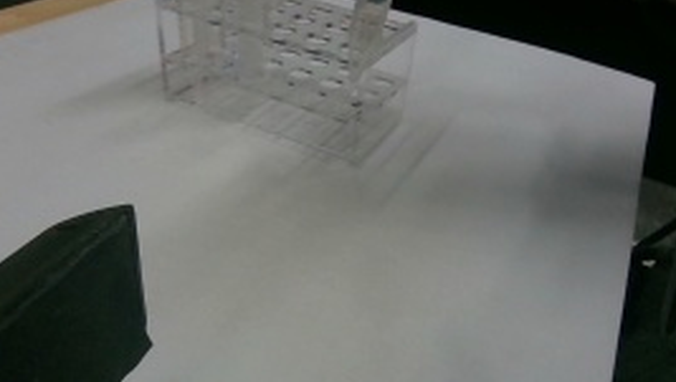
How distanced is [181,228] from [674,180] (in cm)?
130.9

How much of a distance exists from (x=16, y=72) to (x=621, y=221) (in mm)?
432

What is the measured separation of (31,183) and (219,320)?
149 mm

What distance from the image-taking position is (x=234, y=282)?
263 mm

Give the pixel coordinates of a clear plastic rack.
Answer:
[305,69]

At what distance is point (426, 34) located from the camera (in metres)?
0.564

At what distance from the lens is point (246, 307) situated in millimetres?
251

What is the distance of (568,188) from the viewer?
35.3 cm

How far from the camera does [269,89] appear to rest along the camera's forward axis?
1.166ft

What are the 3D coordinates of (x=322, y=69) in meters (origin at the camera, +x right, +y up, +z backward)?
(-0.009, 0.071, -0.325)

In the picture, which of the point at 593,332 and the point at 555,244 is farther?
the point at 555,244

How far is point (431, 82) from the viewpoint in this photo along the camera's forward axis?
1.543 feet

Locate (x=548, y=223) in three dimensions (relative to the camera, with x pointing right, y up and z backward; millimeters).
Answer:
(124, -19, -320)

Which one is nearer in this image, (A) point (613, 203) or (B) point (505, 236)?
(B) point (505, 236)

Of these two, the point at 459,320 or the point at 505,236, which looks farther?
the point at 505,236

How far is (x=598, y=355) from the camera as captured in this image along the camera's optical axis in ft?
0.796

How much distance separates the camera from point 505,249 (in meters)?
0.299

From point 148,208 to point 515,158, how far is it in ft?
0.792
